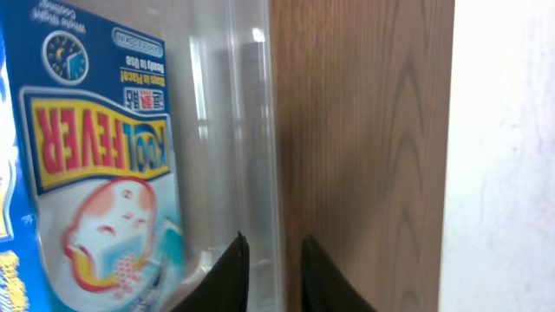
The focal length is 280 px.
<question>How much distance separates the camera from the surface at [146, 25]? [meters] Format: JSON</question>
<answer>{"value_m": 0.19}</answer>
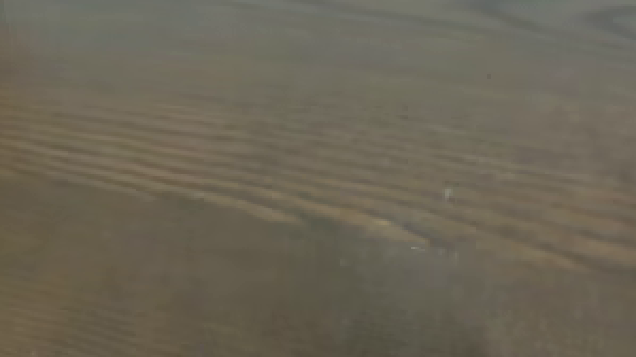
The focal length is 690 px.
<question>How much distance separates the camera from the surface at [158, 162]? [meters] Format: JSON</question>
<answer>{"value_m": 0.38}</answer>
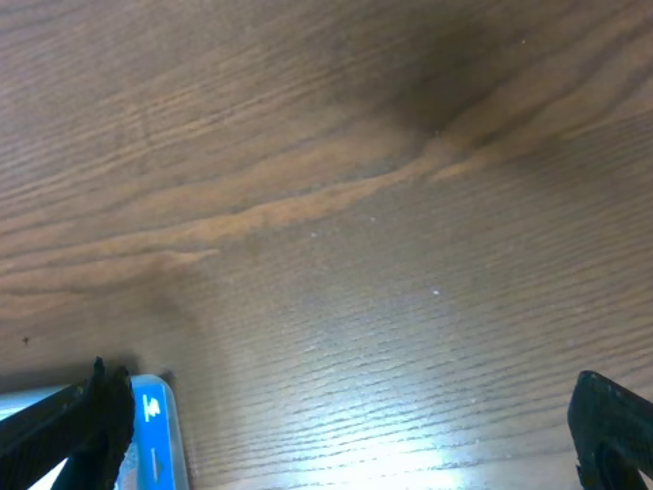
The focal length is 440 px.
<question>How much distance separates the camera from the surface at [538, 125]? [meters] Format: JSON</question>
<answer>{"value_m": 0.24}</answer>
